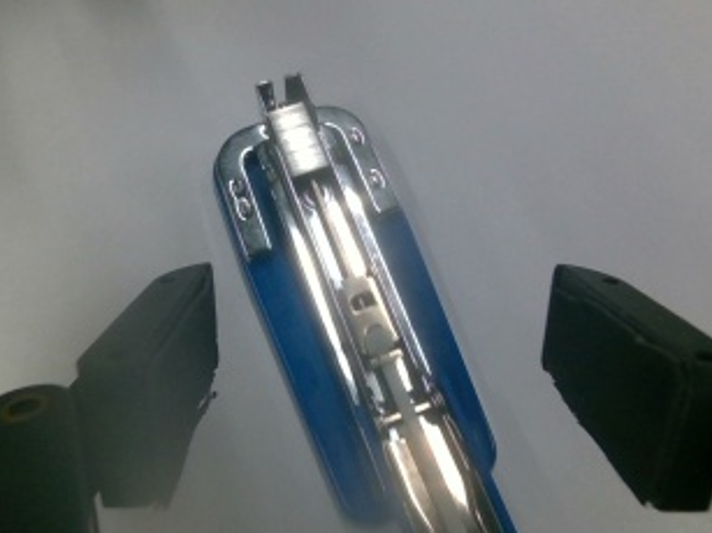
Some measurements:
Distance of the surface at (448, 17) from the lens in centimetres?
roughly 21.5 cm
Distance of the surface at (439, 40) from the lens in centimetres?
roughly 21.0 cm
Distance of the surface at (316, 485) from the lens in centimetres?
roughly 15.0 cm
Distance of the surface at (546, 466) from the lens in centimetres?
roughly 15.6 cm
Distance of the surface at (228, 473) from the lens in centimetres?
roughly 15.0 cm
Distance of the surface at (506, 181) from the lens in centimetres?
roughly 18.9 cm
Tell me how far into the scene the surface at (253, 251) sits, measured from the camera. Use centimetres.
roughly 15.8 cm
